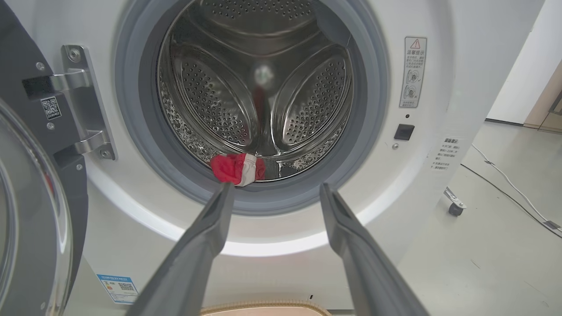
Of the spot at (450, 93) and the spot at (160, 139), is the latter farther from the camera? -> Yes.
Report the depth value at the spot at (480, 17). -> About 20.0 centimeters.
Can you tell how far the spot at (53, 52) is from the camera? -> About 21.4 centimeters.
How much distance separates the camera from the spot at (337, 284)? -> About 41.0 centimeters.
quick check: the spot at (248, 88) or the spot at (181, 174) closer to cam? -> The spot at (181, 174).
